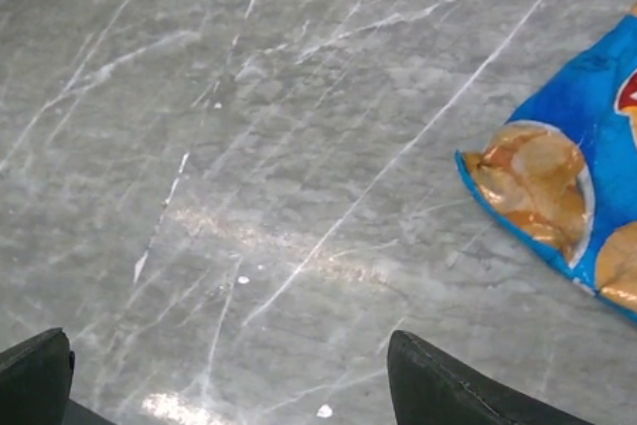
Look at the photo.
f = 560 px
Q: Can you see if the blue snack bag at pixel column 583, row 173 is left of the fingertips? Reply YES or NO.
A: NO
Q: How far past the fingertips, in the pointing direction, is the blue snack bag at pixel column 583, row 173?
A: 159 mm
